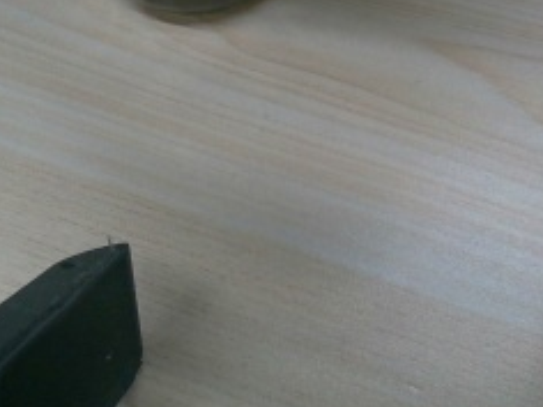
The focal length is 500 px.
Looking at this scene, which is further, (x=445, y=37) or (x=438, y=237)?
(x=445, y=37)

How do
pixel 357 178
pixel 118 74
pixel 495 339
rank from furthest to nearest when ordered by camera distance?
pixel 118 74 > pixel 357 178 > pixel 495 339

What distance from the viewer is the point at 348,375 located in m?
0.093

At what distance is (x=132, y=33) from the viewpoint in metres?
0.145

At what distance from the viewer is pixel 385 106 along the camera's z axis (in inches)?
4.86

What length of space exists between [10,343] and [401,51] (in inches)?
4.40

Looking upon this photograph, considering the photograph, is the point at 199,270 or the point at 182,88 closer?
the point at 199,270

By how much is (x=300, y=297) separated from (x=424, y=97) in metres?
0.060

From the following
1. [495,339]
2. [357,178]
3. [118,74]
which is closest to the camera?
[495,339]

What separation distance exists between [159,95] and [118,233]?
3.9cm

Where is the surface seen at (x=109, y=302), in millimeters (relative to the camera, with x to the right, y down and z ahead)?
(-24, 15, 76)

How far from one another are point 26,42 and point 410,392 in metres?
0.135

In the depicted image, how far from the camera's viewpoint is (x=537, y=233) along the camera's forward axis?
10.2 centimetres

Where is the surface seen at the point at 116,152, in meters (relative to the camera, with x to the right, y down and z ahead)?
(-0.036, -0.012, 0.125)

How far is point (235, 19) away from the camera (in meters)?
0.144

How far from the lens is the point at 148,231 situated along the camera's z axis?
0.113 metres

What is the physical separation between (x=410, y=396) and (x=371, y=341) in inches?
0.49

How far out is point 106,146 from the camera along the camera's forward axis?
126mm

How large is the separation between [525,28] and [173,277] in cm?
11.2

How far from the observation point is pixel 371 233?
0.350 feet

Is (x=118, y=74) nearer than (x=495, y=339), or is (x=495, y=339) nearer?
(x=495, y=339)

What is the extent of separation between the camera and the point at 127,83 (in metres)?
0.136

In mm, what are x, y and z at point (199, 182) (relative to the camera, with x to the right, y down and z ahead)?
(-16, -5, 118)
